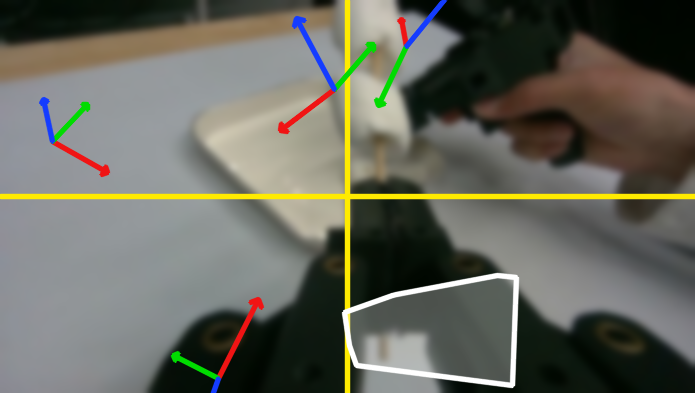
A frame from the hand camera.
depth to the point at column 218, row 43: 41.4 cm.
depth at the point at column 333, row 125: 31.4 cm.
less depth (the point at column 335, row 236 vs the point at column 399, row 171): The point at column 335, row 236.
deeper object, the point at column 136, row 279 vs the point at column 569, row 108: The point at column 569, row 108.
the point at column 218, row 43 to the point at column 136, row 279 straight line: 32.3 cm.
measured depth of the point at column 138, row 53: 36.9 cm.
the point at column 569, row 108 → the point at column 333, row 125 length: 17.8 cm.
